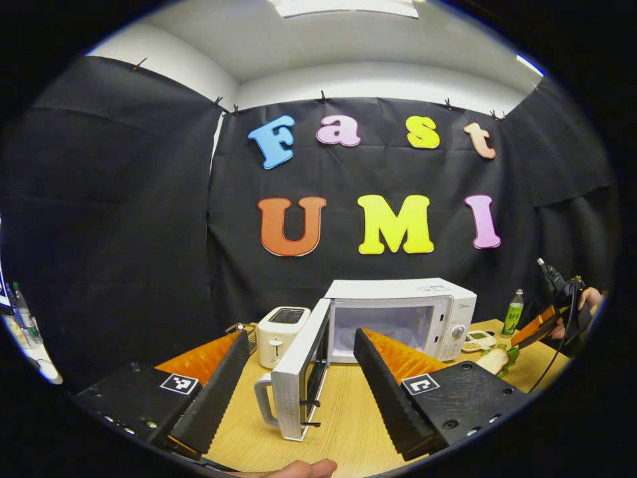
(1) Depth estimate for the point at (476, 275), please. [cm]
Solution: 77.0 cm
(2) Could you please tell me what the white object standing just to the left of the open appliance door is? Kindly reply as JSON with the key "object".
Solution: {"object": "toaster"}
(3) Depth check: which is nearer the camera, the white toaster at (281, 336) or the point at (301, 287)?
Solution: The white toaster at (281, 336)
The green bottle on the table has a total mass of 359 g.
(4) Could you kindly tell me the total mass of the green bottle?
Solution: 359 g
(5) distance from the point at (237, 198) to the white toaster at (281, 336) in cm?
Solution: 72.4 cm
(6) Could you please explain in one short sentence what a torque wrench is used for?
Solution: A torque wrench is used to tighten a bolt or nut to a specific torque.
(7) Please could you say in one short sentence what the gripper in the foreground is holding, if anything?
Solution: The foreground gripper's jaws are open and do not appear to be holding anything.
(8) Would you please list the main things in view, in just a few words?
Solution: Microwave, toaster, bottle, colourful letters, black curtains, table, grippers
